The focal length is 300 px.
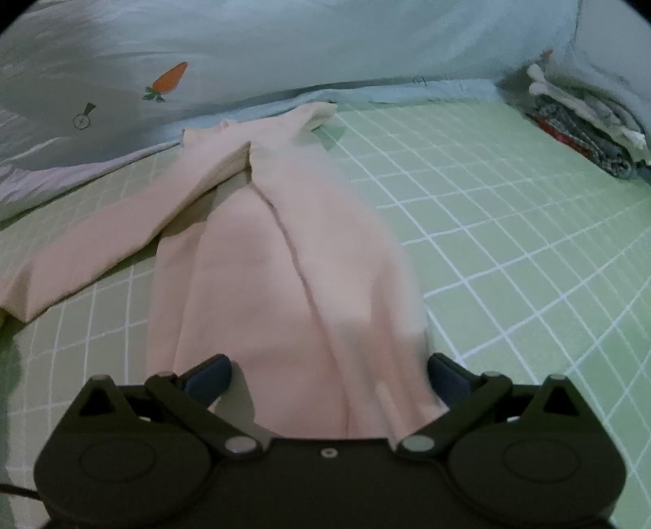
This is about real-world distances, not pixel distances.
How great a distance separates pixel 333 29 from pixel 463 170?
10.02 inches

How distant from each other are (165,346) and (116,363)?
3.9 centimetres

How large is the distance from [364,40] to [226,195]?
317mm

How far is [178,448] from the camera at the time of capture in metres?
0.049

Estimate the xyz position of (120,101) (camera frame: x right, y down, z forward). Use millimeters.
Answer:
(-270, -233, 264)

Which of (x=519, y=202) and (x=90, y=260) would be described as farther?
(x=519, y=202)

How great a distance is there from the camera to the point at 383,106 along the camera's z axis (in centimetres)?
42.1

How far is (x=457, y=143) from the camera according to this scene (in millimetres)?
336

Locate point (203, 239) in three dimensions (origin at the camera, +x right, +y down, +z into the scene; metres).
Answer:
(-0.089, -0.031, 0.197)

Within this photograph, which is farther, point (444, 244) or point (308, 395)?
point (444, 244)

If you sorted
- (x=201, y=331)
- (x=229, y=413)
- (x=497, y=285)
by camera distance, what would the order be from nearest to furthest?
(x=229, y=413) < (x=201, y=331) < (x=497, y=285)

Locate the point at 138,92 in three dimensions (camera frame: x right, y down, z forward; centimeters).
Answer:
(-24.3, -24.1, 26.7)

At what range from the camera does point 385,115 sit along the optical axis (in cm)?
39.0

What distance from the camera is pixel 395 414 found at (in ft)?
0.372

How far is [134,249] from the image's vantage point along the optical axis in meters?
0.207

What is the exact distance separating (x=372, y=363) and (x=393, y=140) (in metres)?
0.293

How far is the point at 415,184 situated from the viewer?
264mm

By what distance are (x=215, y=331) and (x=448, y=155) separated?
0.306 metres

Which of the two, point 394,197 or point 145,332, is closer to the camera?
point 145,332

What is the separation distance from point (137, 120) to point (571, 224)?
20.80 inches

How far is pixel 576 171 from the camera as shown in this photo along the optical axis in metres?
0.326

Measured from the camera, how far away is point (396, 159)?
29.8 centimetres

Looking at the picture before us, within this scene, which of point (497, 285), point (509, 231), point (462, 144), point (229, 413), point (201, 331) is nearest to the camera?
point (229, 413)
